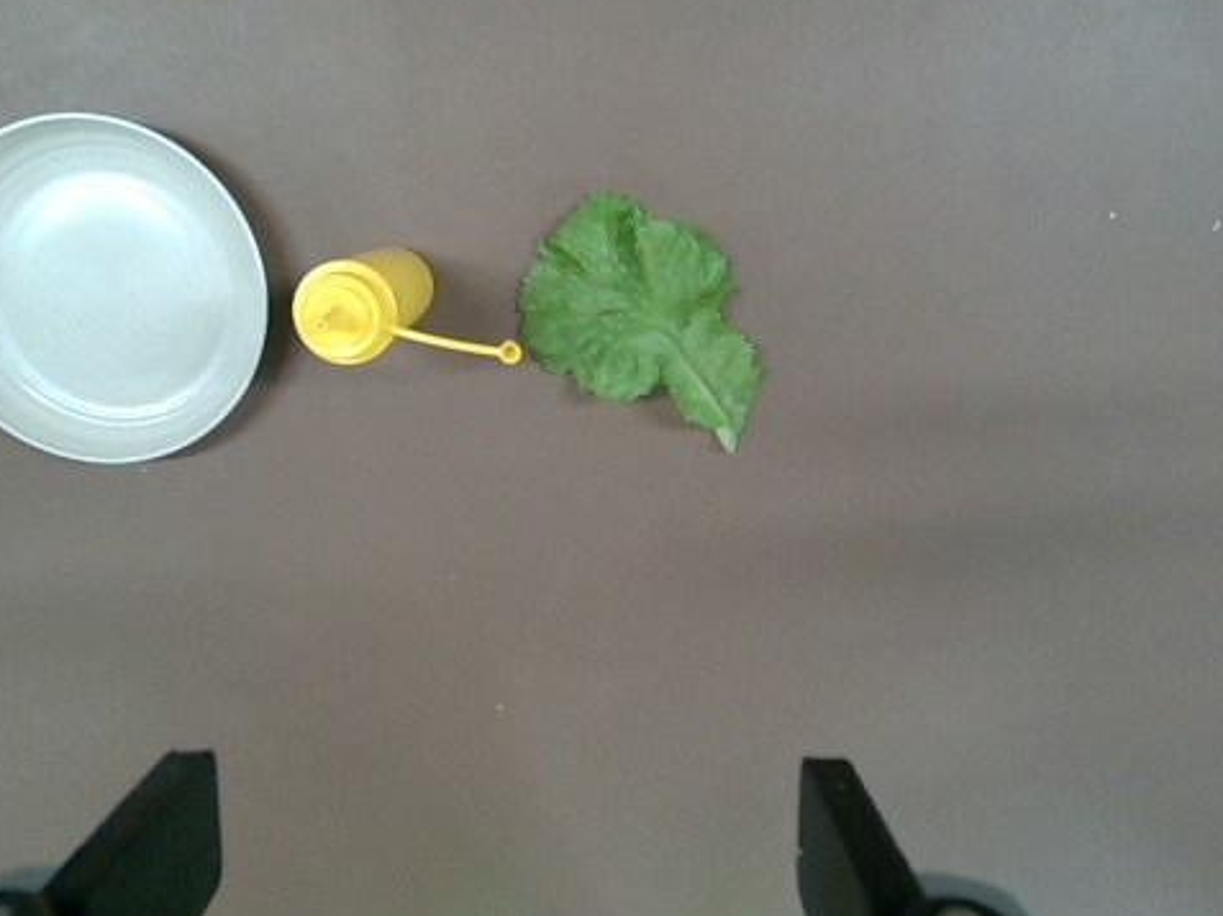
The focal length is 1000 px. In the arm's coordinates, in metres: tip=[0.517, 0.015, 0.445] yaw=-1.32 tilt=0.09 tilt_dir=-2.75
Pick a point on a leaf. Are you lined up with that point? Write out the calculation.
Leaf: pixel (624, 288)
Going straight down, the gripper lands at: (548, 368)
Gap right in the image ≈ 0.045 m
Gap up in the image ≈ 0.047 m
Image right, in the arm's axes = (cos(yaw), sin(yaw)) = (cos(-1.32), sin(-1.32)) = (0.248, -0.969)
Image up, in the arm's axes = (-sin(yaw), cos(yaw)) = (0.969, 0.248)
Move = gap right × image right + gap up × image up = 0.045 × (0.248, -0.969) + 0.047 × (0.969, 0.248) = (0.057, -0.032) m
Goal = tip + move = (0.517, 0.015) + (0.057, -0.032) = (0.574, -0.017) m
Distance to move = √(0.057² + (-0.032)²) = 0.065 m
Lined up (within 0.02 m)? 0.065 ≥ 0.02, so no
